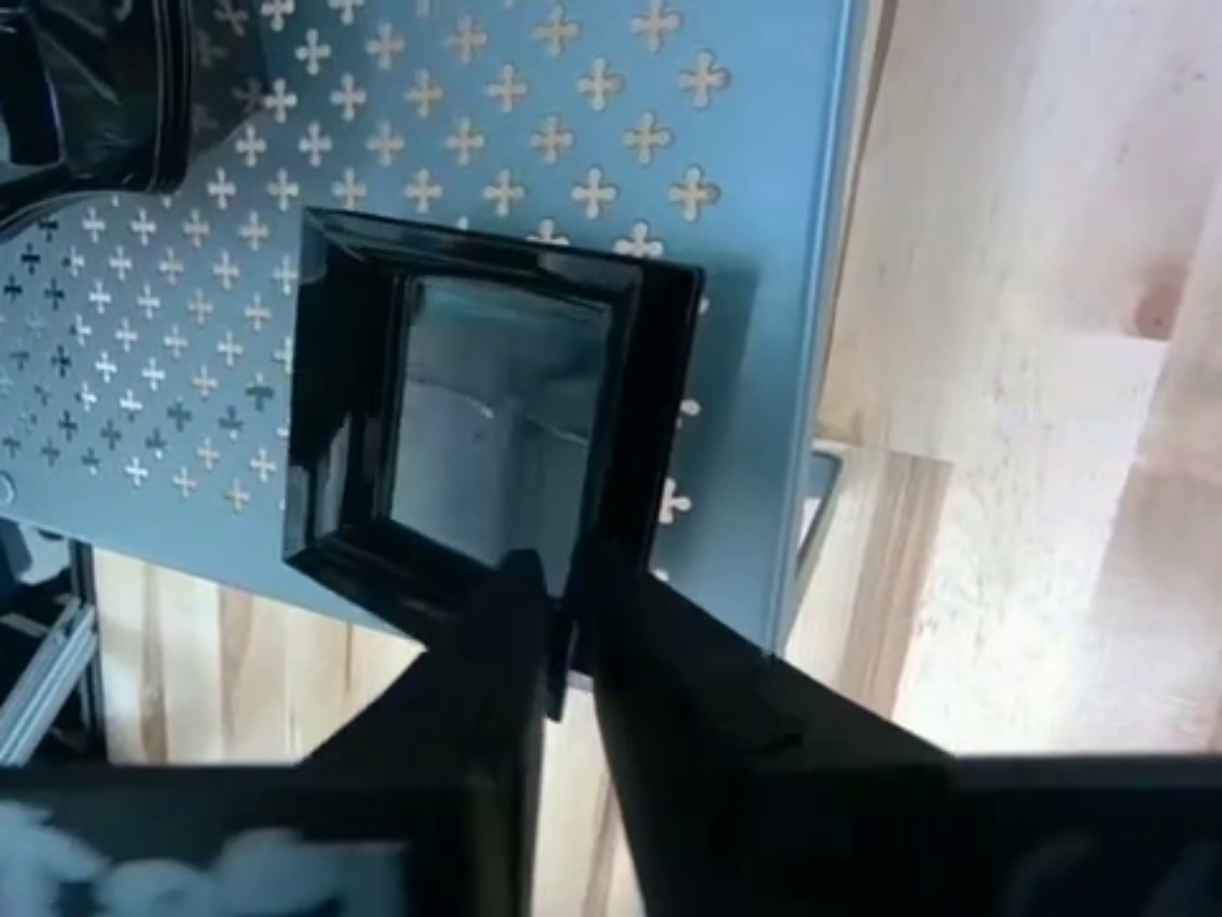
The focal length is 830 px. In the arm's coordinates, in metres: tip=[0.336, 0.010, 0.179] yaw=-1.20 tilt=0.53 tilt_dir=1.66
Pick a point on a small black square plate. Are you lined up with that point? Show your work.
Small black square plate: at (492, 365)
Where the gripper would land: (657, 531)
Offset right in the picture ~ -0.030 m
Offset up in the picture ~ 0.026 m
Picture right, in the arm's axes = (cos(yaw), sin(yaw)) = (cos(-1.20), sin(-1.20)) = (0.362, -0.932)
Picture up, in the arm's axes = (-sin(yaw), cos(yaw)) = (0.932, 0.362)
Move = offset right * picture right + offset up * picture up = -0.030 * (0.362, -0.932) + 0.026 * (0.932, 0.362) = (0.013, 0.037) m
Target = tip + move = (0.336, 0.010) + (0.013, 0.037) = (0.349, 0.047) m
Distance to move = sqrt(0.013**2 + 0.037**2) = 0.039 m
Lined up (within 0.02 m)? 0.039 >= 0.02, so no
